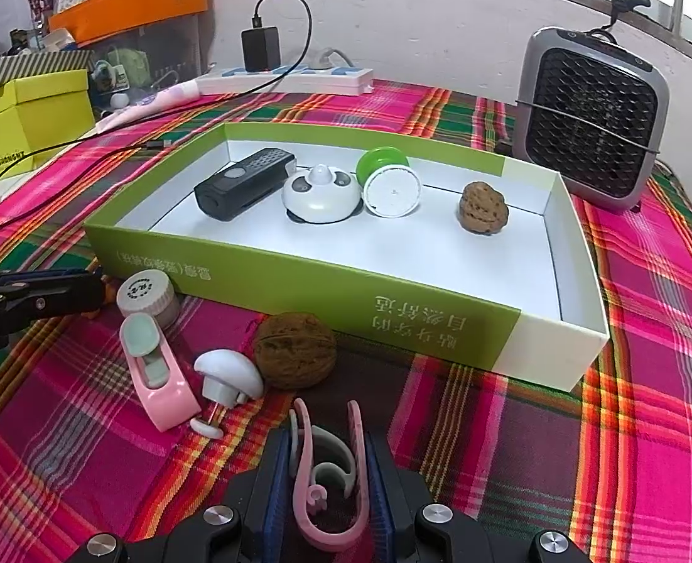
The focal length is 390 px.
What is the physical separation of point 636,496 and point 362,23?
67.1 cm

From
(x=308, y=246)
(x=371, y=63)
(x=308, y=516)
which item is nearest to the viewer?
(x=308, y=516)

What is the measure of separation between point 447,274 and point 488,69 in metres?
0.499

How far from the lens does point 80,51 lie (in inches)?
15.74

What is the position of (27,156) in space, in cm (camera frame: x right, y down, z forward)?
(-38.5, -17.8, 34.2)

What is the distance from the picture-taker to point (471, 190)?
8.15 inches

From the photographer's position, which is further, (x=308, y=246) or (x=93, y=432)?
(x=308, y=246)

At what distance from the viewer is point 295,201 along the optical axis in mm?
215

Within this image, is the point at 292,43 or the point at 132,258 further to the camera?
the point at 292,43

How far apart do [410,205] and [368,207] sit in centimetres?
2.5

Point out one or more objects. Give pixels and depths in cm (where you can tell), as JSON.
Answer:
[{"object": "grey fan", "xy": [591, 117], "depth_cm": 22.3}, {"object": "yellow box", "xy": [14, 126]}, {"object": "pink clipper", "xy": [155, 371], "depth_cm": 12.4}, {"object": "white round gadget", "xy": [321, 193], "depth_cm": 21.4}, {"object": "green box", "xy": [299, 289], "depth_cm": 14.8}, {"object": "white cap", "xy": [145, 296], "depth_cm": 15.3}]

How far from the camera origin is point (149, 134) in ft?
1.226

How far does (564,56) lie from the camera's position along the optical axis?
0.211 m

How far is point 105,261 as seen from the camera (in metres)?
0.179

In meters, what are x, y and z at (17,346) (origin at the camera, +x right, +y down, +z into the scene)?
(-0.178, 0.027, 0.152)

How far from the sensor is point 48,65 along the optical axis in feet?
1.131

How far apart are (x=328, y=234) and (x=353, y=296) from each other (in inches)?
3.05

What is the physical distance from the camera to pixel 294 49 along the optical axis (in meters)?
0.595
